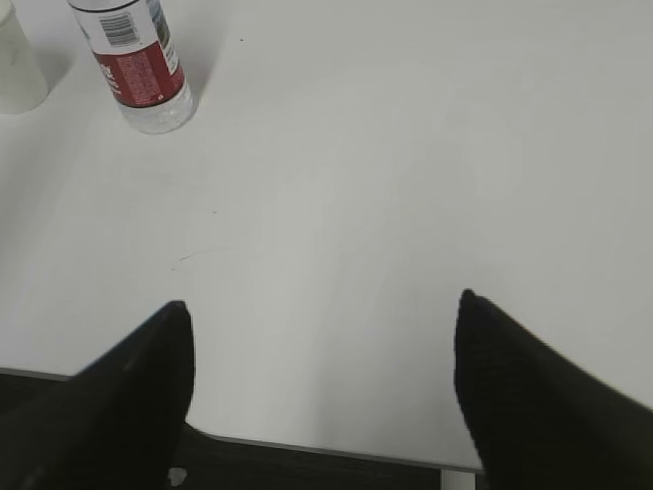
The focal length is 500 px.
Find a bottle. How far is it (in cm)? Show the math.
Location: (132, 62)
Endpoints: (103, 73), (171, 42)
Size in the image = √((171 - 103)² + (73 - 42)²) = 75 px
True size ≈ 5.7 cm
Distance from the camera = focal length · true size / size in the image = 500 · 5.7 / 75 = 38.0 cm
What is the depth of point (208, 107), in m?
0.467
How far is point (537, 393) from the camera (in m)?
0.080
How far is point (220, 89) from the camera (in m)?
0.481
